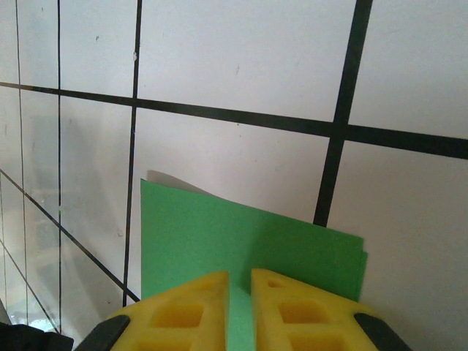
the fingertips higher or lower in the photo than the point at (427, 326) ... higher
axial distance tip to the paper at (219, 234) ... 0.018 m
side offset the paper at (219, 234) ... 0.007 m left
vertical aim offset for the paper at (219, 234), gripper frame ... 0.007 m up
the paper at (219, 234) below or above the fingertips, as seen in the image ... above
